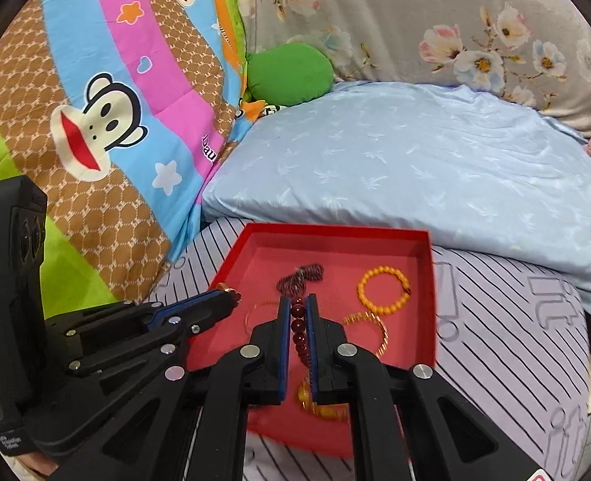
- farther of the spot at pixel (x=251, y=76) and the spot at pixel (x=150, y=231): spot at pixel (x=251, y=76)
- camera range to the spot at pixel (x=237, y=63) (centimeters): 60
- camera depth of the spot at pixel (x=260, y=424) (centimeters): 19
